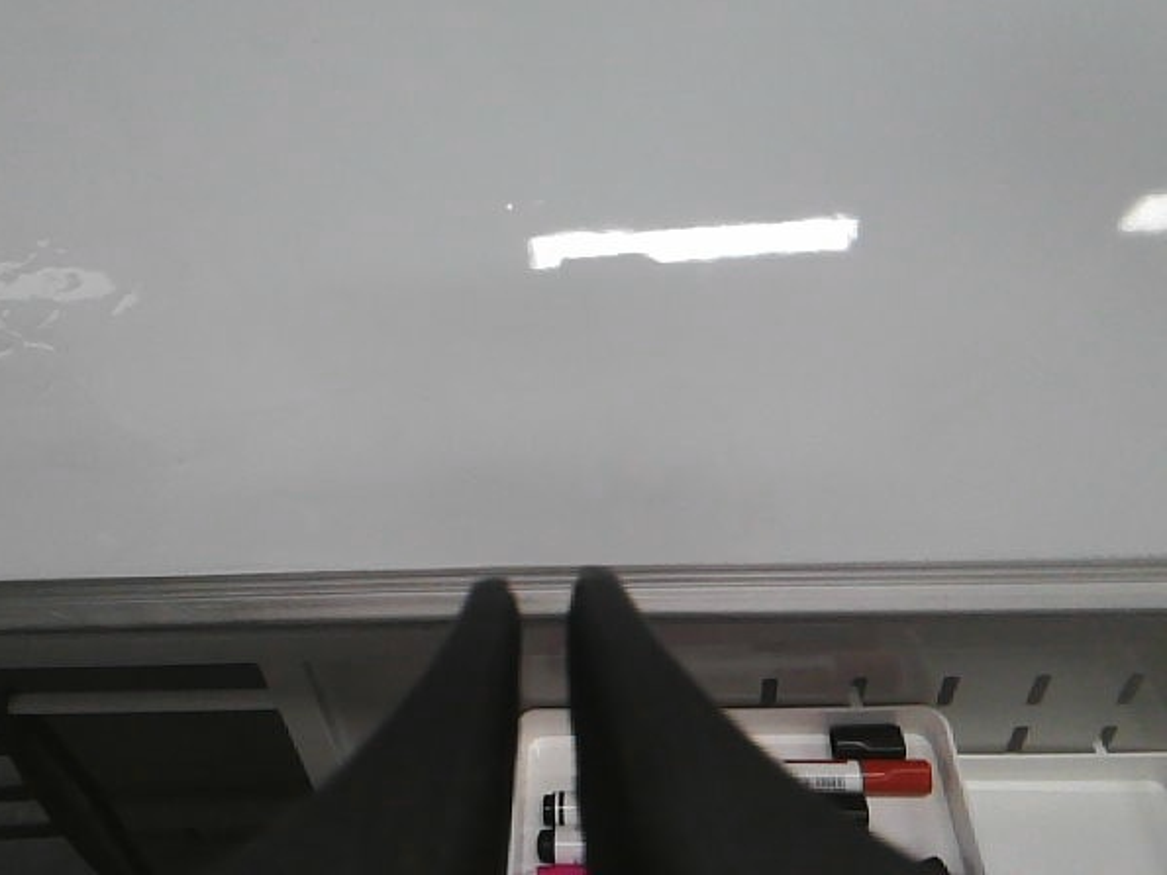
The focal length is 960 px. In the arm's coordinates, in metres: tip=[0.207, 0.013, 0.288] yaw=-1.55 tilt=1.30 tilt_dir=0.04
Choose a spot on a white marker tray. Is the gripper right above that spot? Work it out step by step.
White marker tray: at (542, 762)
Where the gripper would land: (552, 644)
Gap right in the image: about -0.029 m
Gap up in the image: about 0.185 m (as if seen from straight overhead; perspective puts the point's pixel below the landing spot)
Image right, in the arm's axes = (cos(yaw), sin(yaw)) = (cos(-1.55), sin(-1.55)) = (0.021, -1.000)
Image up, in the arm's axes = (-sin(yaw), cos(yaw)) = (1.000, 0.021)
Move = gap right * image right + gap up * image up = -0.029 * (0.021, -1.000) + 0.185 * (1.000, 0.021) = (0.184, 0.033) m
New position = tip + move = (0.207, 0.013) + (0.184, 0.033) = (0.391, 0.046) m
Distance to move = sqrt(0.184^2 + 0.033^2) = 0.187 m
Lined up (within 0.02 m)? 0.187 >= 0.02, so no
